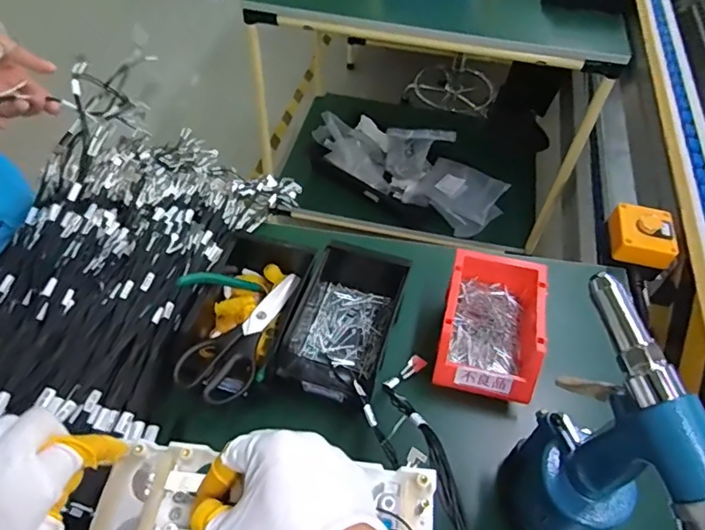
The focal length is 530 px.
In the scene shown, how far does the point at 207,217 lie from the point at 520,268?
0.403 metres

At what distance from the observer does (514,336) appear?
61.4 centimetres

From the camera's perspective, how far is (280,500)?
11.98 inches

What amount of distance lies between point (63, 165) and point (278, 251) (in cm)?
28.2

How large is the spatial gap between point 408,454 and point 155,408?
0.887 feet

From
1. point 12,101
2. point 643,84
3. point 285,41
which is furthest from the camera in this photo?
point 285,41

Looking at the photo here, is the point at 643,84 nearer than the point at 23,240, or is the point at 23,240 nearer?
the point at 23,240

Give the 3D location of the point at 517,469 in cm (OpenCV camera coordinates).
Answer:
(16.6, 20.5, 52.9)

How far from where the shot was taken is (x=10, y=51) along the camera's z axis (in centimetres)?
50.7

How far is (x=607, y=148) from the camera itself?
4.821 feet

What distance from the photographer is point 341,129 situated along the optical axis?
1700 mm

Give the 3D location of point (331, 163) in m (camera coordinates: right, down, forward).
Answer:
(-0.070, -0.336, 1.759)

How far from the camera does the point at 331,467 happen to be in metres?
0.338

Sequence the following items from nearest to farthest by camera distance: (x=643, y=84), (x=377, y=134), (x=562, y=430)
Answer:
(x=562, y=430)
(x=643, y=84)
(x=377, y=134)

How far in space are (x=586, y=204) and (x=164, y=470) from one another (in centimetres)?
138.9

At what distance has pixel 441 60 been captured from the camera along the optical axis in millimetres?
2476

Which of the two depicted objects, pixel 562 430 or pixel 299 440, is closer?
pixel 299 440

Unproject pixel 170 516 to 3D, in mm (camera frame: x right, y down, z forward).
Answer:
(-129, 178, 374)

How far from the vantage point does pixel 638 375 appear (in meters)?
0.332

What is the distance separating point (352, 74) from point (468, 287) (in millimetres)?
2215

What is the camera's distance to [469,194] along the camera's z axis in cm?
170.0

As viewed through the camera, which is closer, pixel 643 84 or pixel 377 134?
pixel 643 84

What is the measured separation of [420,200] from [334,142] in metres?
0.335
